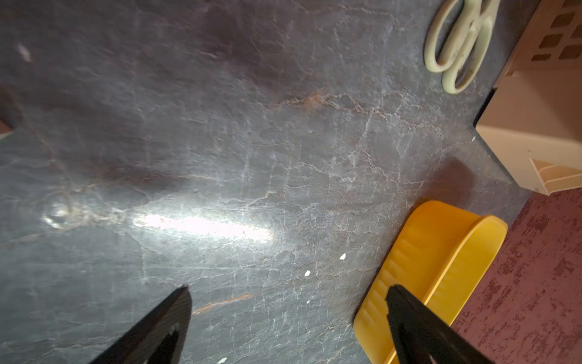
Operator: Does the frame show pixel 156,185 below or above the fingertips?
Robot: above
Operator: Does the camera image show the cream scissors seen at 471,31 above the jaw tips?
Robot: yes
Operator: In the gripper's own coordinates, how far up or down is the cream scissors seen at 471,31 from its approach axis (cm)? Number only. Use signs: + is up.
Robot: 11.8
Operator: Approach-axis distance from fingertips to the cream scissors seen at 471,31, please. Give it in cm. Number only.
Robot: 16.0
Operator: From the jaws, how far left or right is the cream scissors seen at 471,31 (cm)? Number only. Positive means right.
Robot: 16.6
